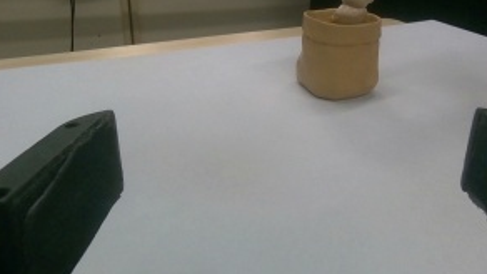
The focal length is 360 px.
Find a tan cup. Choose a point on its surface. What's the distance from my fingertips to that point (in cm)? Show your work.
Where the fingertips would meet: at (288, 121), depth ~ 11.2 cm
Tan cup: at (337, 62), depth ~ 34.0 cm
Forward = object depth - fingertip depth = 34.0 - 11.2 = 22.8 cm
Right of the fingertips ~ 6.8 cm
Down from the fingertips ~ -4.1 cm
Distance = sqrt(forward**2 + right**2 + down**2) = sqrt(22.8**2 + 6.8**2 + (-4.1)**2) = 24.1 cm
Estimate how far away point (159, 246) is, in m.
0.193
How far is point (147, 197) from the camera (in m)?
0.224
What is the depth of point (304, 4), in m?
1.841
